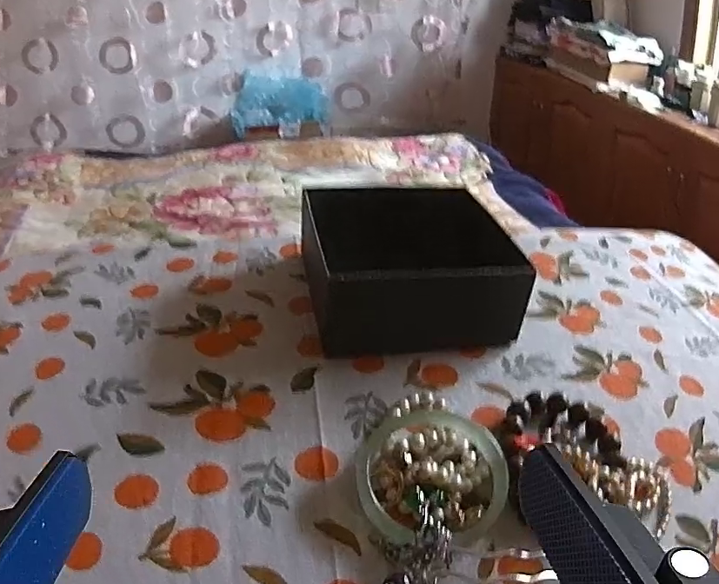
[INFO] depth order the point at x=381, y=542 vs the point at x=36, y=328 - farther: the point at x=36, y=328
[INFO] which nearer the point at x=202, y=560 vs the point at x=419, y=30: the point at x=202, y=560
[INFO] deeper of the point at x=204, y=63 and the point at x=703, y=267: the point at x=204, y=63
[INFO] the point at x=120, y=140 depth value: 195.5 cm
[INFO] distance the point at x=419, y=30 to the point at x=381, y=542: 219.8 cm
